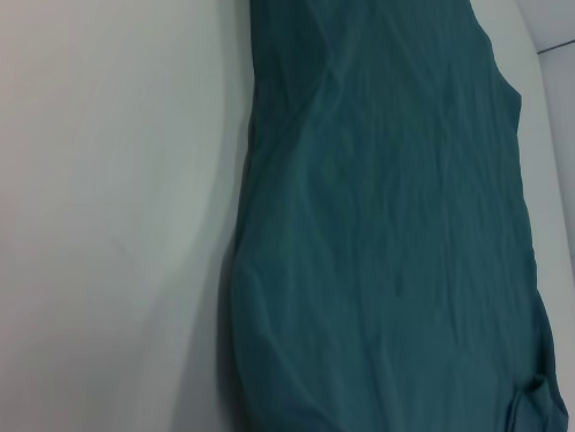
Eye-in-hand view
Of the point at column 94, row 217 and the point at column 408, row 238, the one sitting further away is the point at column 408, row 238.
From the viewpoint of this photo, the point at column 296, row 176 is 0.28 m away.
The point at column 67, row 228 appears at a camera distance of 0.19 m.
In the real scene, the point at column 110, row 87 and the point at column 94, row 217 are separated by 0.05 m, point to point.
